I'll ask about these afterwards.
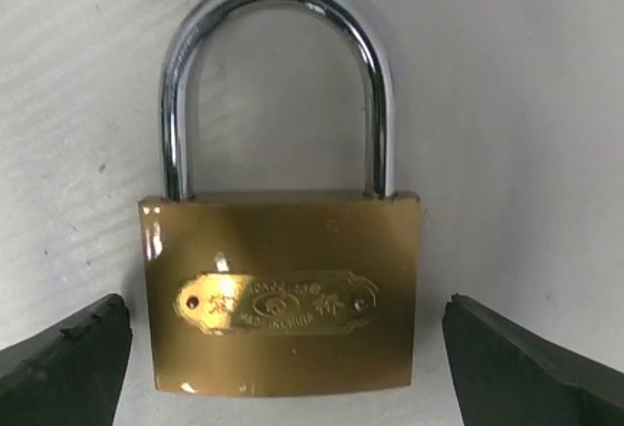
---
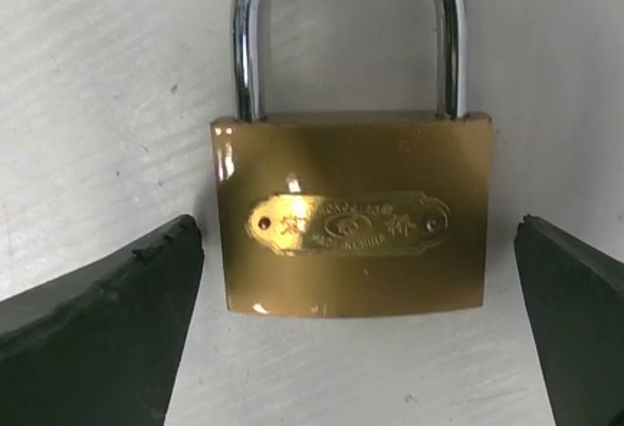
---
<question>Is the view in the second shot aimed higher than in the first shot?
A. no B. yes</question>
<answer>A</answer>
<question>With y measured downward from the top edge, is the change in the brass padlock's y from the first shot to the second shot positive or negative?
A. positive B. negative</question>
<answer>B</answer>
